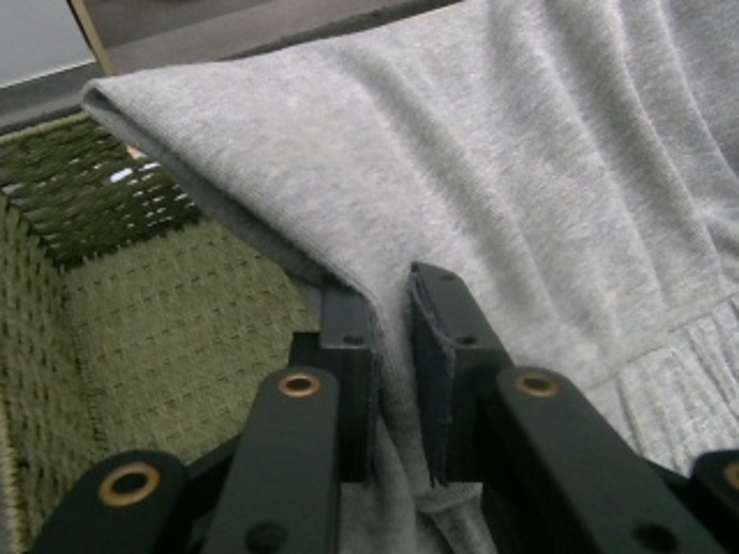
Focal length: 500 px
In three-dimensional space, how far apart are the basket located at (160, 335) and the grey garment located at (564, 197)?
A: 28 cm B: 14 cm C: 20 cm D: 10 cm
A: 28 cm
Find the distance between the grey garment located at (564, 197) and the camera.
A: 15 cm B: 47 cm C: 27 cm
A: 15 cm
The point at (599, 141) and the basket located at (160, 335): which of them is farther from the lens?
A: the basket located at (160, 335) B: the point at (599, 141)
A: the basket located at (160, 335)
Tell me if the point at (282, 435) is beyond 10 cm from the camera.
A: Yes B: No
B: No
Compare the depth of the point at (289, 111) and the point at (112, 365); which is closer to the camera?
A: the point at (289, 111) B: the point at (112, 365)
A: the point at (289, 111)
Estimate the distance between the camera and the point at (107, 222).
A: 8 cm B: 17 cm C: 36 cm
C: 36 cm
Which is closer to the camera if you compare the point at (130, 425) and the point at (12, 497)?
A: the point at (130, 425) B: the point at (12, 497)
B: the point at (12, 497)
